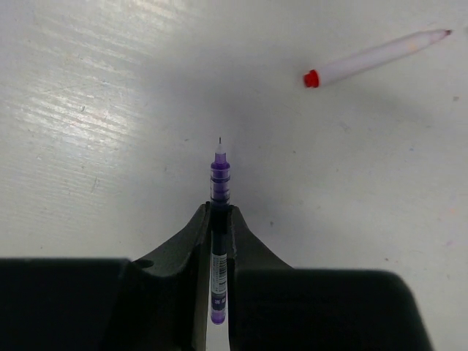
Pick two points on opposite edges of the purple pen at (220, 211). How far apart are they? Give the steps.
Actual size ≈ 11.5 cm
Opposite edges: (220, 138), (220, 323)
Size in the image = 323 - 138 = 185 px
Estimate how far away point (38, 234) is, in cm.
16.4
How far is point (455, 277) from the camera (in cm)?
25.4
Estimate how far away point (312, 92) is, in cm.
16.2
